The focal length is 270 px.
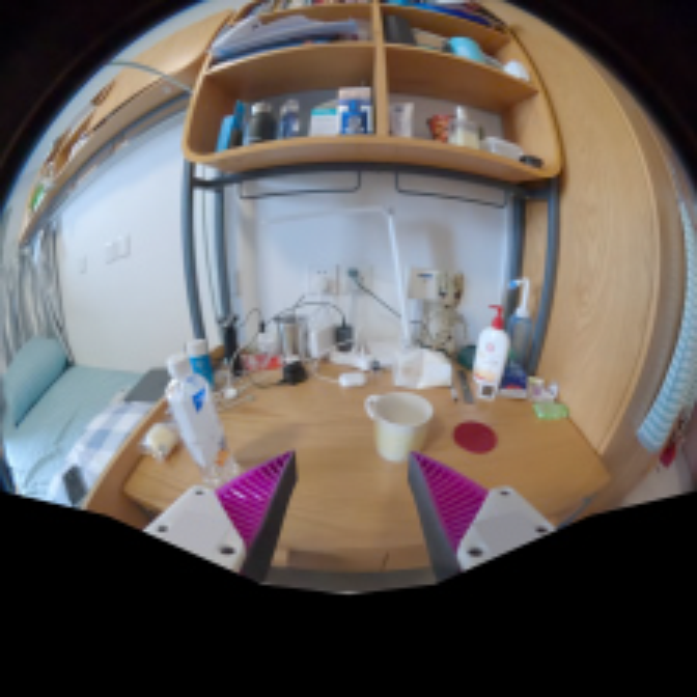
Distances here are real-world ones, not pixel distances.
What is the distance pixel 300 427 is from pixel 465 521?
433 mm

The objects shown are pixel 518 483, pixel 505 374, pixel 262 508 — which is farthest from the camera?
pixel 505 374

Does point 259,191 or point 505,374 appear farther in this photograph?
point 259,191

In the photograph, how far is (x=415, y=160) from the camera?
469mm

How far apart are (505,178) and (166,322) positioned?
113.5cm

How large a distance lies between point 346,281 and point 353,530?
1.996ft

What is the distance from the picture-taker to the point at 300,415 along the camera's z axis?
51.2cm

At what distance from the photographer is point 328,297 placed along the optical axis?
0.753 metres

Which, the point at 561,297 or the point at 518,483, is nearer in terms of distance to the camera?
the point at 518,483

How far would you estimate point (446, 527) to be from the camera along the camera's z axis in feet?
0.247

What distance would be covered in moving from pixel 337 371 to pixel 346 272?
269mm

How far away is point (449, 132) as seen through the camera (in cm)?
41.5

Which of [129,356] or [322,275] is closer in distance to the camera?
[322,275]

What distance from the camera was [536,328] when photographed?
1.824 ft

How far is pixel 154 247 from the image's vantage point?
0.708 metres

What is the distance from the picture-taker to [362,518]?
0.304 m

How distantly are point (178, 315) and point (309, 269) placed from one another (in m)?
0.500

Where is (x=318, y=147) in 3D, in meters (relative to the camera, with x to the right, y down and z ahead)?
(-0.059, -0.373, 0.405)

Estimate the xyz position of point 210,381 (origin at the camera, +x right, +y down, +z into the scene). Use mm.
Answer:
(-316, 77, 553)

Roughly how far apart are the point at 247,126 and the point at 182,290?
22.98 inches

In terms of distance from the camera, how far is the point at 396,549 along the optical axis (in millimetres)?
256

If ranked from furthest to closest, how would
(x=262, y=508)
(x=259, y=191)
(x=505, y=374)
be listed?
(x=259, y=191)
(x=505, y=374)
(x=262, y=508)

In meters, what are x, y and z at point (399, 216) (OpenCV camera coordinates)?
(0.134, -0.352, 0.666)
